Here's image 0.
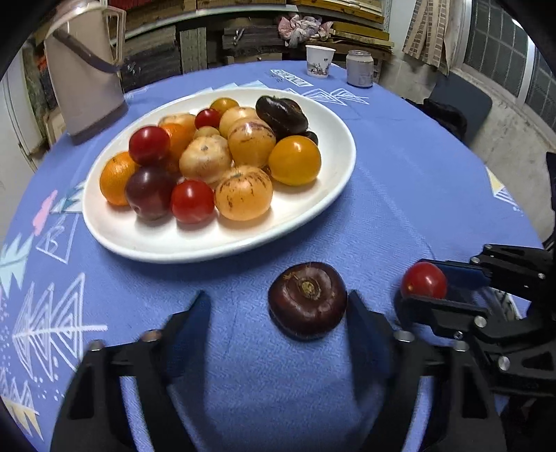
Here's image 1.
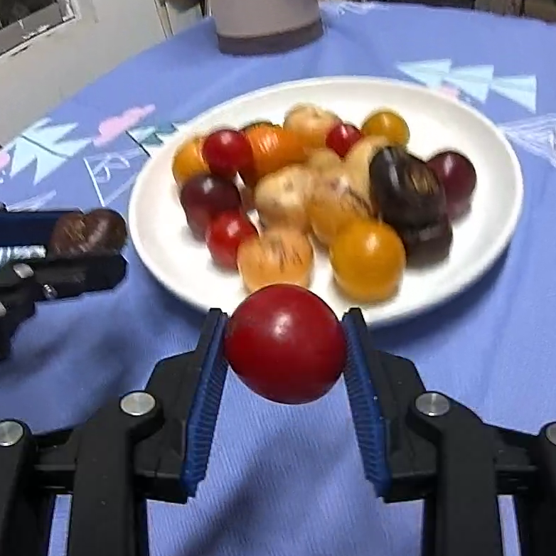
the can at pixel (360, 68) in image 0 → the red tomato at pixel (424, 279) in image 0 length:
19.0 inches
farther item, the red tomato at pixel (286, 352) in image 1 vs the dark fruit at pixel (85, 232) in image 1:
the dark fruit
